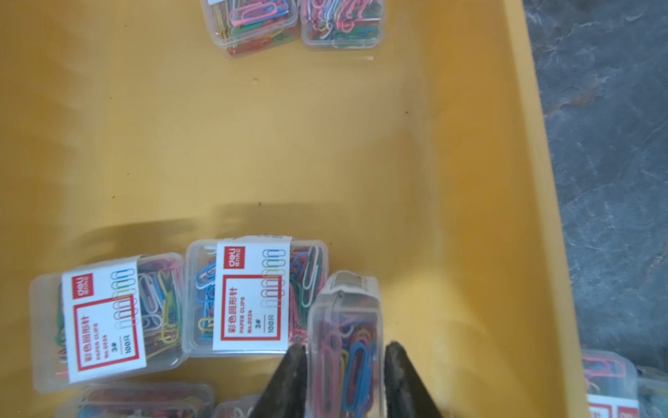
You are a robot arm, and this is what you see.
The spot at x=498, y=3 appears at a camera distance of 10.6 cm.
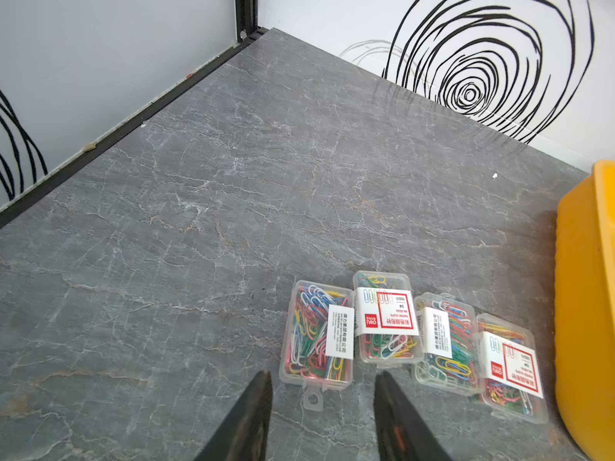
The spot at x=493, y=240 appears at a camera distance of 30.3 cm.
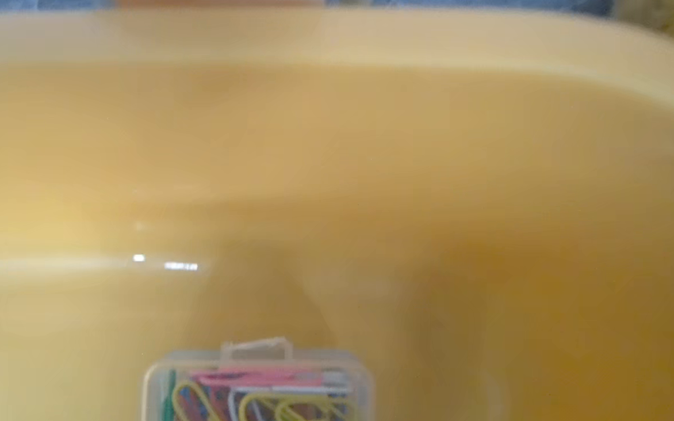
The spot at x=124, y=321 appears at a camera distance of 9.4 cm.
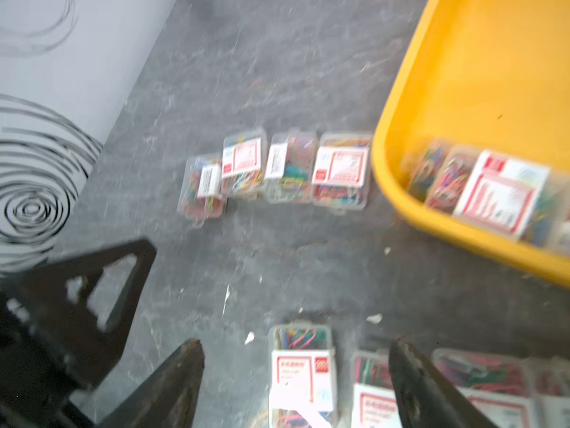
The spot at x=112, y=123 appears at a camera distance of 49.4 cm.
